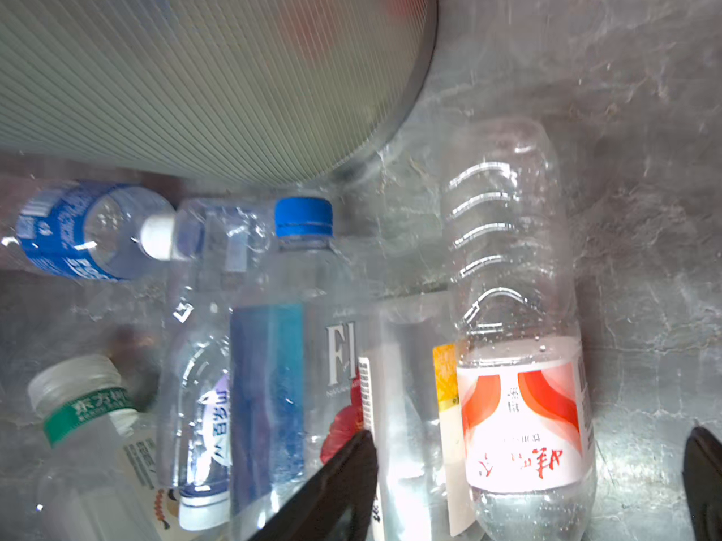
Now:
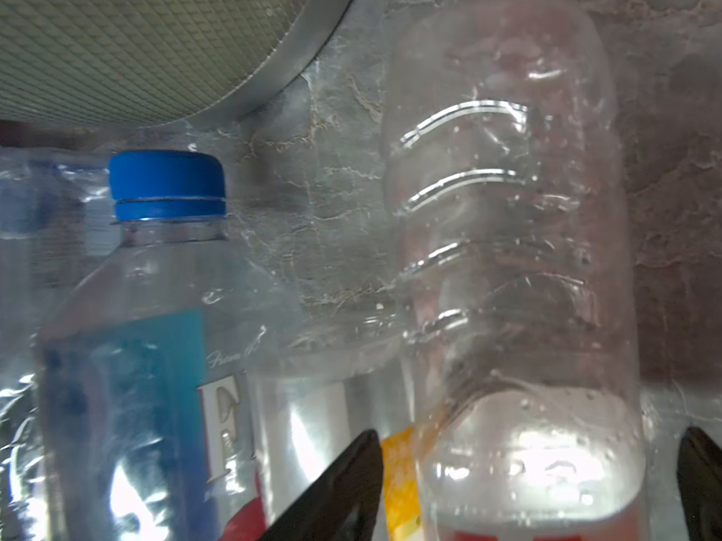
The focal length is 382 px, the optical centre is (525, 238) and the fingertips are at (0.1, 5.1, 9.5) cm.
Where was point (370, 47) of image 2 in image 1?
[420, 136]
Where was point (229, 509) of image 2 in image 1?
[341, 401]
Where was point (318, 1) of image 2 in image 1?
[394, 112]
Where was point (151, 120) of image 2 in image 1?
[283, 181]
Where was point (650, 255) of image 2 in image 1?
[589, 250]
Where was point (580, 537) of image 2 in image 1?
[541, 371]
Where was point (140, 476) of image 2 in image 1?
[293, 379]
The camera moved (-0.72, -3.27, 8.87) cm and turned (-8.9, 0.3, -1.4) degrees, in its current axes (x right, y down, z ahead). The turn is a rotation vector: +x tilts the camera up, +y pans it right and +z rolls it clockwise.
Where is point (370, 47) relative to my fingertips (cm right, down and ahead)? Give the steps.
Match in image 1: (420, 136)
Lens distortion: small
Corrected for the turn = (420, 136) rotated by (8.9, -0.3, 1.4) degrees = (415, 66)
Parallax in x = 415 − 370 = 45 px
Pixels from centre = 415 − 525 = -110 px
Depth = (focal length × move right − pixels from centre × move ahead) ÷ parallax = (382 × (-0.72) − (-110) × 8.87) ÷ 45 = (-275.04 − (-975.7)) ÷ 45 = 700.66 ÷ 45 = 15.6 cm
Right of the camera ≈ -6.3 cm
Down from the camera ≈ -7.3 cm
Offset = (right, down, depth) − fingertips = (-6.3, -7.3, 15.6) − (0.1, 5.1, 9.5) = (-6.4, -12.4, 6.1) cm
Between the fingers? no
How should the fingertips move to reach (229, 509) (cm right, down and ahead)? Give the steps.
Match in image 1: (341, 401)
Lens distortion: small
Corrected for the turn = (341, 401) rotated by (8.9, -0.3, 1.4) degrees = (345, 331)
Parallax in y = 331 − 509 = -178 px
Pixels from centre = 331 − 238 = 93 px
Depth = (focal length × move down − pixels from centre × move ahead) ÷ parallax = (382 × (-3.27) − 93 × 8.87) ÷ (-178) = (-1249.14 − 824.91) ÷ (-178) = -2074.05 ÷ (-178) = 11.7 cm
Right of the camera ≈ -9.1 cm
Down from the camera ≈ 7.8 cm
Offset = (right, down, depth) − fingertips = (-9.1, 7.8, 11.7) − (0.1, 5.1, 9.5) = (-9.2, 2.7, 2.2) cm
Between the fingers? no
